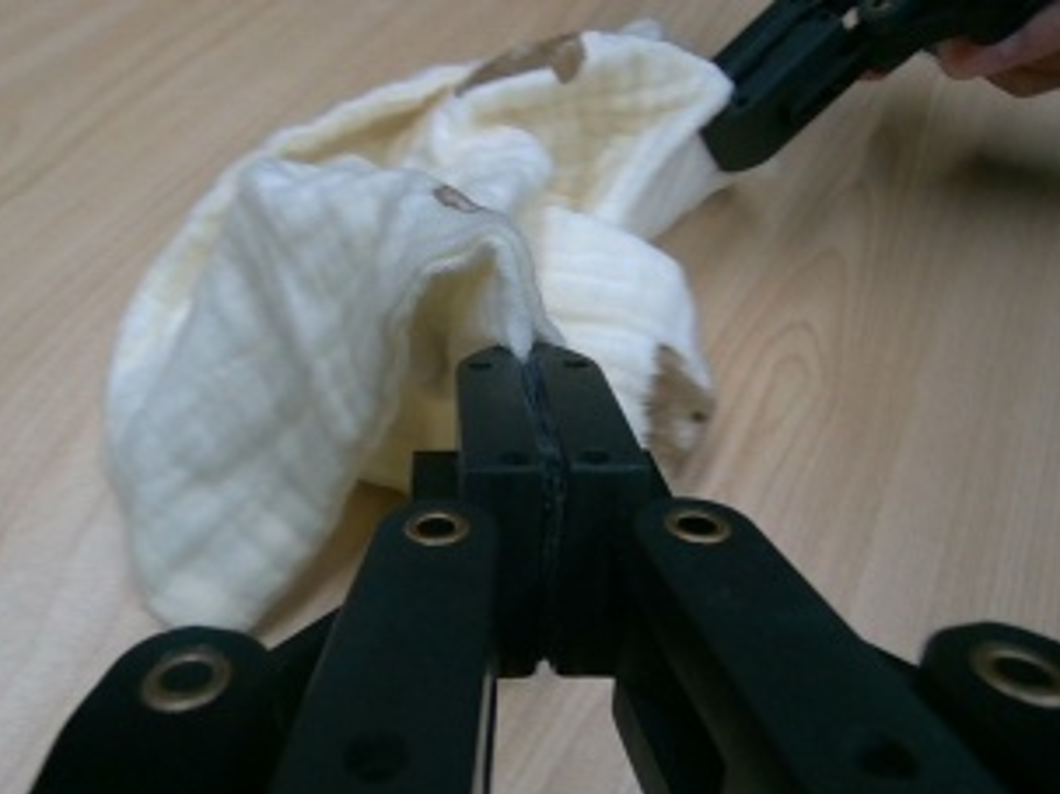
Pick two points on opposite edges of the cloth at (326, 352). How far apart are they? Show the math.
Actual size ≈ 16.9 cm
Opposite edges: (110, 441), (697, 202)
Apparent size = √((697 - 110)² + (441 - 202)²) = 634 px
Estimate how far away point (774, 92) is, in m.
0.200
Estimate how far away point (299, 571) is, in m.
0.162
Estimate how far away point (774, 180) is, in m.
0.263
